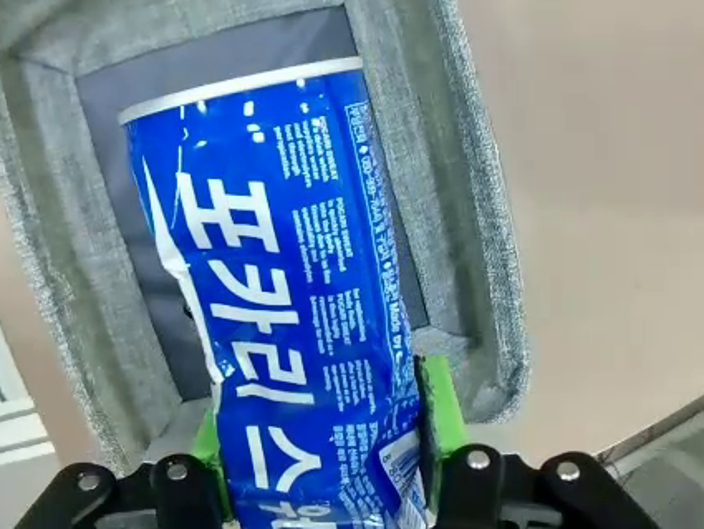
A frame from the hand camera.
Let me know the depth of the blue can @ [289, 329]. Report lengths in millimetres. 105
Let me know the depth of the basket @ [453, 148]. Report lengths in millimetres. 315
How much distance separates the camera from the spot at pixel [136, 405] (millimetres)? 326
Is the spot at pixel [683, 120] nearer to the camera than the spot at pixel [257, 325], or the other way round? spot at pixel [257, 325]
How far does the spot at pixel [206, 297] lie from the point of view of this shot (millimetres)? 104
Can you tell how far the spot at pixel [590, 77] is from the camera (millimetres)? 370
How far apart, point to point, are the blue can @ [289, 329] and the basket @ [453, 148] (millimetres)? 232
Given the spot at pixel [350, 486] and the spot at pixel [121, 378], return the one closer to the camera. spot at pixel [350, 486]
